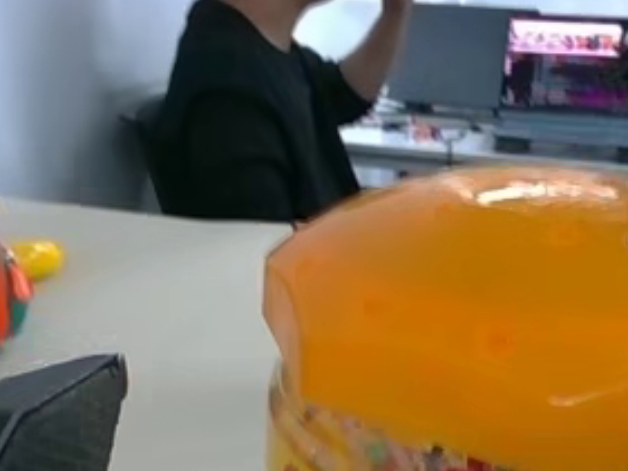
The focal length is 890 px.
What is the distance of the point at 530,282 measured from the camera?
149mm

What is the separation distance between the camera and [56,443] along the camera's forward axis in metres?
0.08

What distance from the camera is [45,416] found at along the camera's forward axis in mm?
78

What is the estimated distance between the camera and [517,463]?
0.14 m

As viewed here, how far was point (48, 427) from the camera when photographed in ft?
0.26

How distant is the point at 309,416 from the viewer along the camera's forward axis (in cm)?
16.2

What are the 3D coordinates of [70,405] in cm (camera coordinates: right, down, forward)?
(-2.3, 1.6, 8.4)

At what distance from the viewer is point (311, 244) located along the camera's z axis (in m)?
0.18

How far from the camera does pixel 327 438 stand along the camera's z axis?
158 mm

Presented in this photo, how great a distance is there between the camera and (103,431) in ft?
0.31
